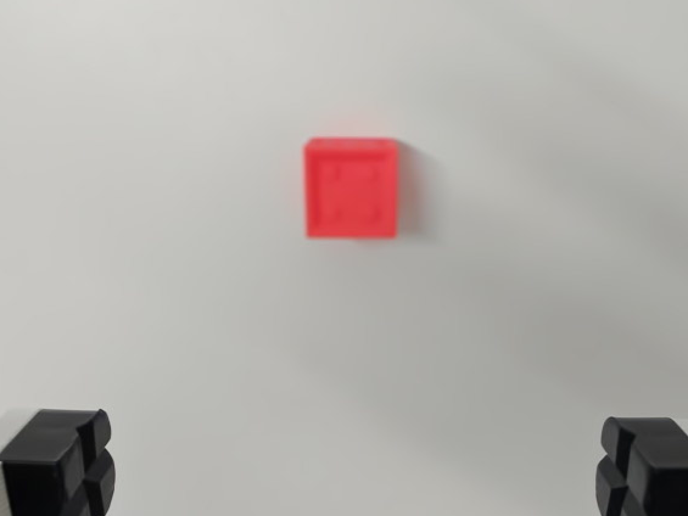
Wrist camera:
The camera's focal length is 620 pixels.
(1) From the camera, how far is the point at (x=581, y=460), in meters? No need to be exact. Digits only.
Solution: 0.45
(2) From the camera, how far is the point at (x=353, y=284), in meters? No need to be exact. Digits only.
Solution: 0.42
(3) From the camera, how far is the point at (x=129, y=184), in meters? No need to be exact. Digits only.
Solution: 0.41
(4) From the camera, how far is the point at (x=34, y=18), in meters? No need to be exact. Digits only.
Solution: 0.38
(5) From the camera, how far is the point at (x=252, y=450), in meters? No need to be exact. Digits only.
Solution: 0.45
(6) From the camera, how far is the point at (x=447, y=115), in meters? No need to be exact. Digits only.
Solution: 0.39
